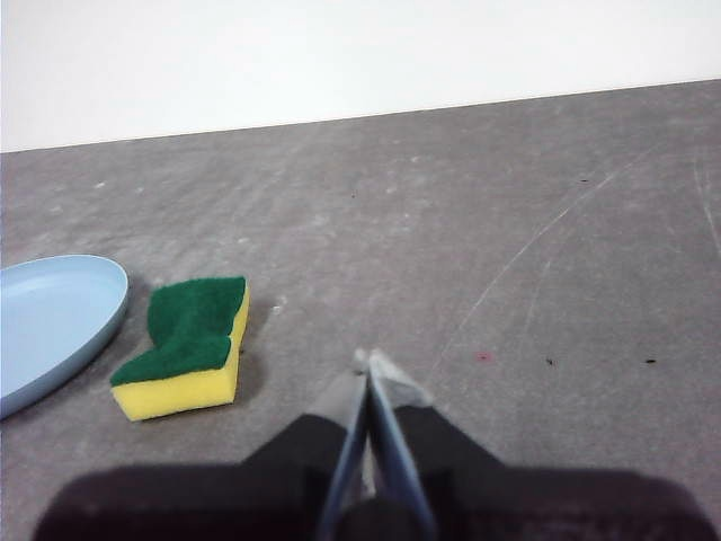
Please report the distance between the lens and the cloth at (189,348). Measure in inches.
Estimated at 11.8 in.

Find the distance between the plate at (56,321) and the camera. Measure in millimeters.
I'd estimate 398 mm.

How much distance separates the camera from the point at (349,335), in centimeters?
It's roughly 34.1 cm from the lens.

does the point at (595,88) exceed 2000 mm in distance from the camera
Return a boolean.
false

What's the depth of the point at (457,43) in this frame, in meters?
About 0.693 m from the camera.

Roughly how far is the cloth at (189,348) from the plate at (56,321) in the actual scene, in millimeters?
Estimated: 169 mm.

